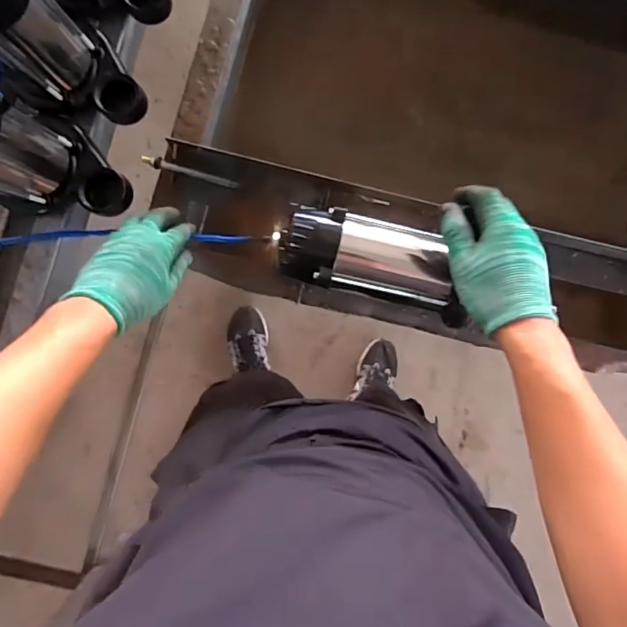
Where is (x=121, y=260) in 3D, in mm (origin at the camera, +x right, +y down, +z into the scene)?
(-193, -58, 503)

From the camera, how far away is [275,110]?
31.96 inches

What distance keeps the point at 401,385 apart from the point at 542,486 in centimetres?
104.2

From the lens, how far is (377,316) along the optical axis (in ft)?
2.049

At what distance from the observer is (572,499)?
37.8cm

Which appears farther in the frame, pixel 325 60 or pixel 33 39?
pixel 325 60

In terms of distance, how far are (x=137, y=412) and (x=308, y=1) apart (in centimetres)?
107.4

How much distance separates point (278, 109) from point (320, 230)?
0.411 meters

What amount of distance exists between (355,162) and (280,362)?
80.2 centimetres

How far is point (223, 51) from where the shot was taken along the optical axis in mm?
605

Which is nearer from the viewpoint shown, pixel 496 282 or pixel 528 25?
pixel 496 282

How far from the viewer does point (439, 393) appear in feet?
4.781

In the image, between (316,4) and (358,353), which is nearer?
(316,4)

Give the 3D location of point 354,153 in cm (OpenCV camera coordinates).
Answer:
(7.6, -28.7, 81.4)

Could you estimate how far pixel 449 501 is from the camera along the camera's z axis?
40.5 cm

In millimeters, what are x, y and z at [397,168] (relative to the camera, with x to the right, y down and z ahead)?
(149, -256, 799)

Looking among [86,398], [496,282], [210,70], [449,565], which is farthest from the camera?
[86,398]

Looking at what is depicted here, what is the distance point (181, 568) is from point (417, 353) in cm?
123.3

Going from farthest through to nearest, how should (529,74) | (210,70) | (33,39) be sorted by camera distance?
(529,74)
(210,70)
(33,39)

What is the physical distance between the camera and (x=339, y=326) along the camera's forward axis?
145.4 centimetres

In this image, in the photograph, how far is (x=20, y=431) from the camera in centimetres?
38.3

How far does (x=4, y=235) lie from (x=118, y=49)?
27.7 cm

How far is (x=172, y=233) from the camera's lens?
21.59 inches
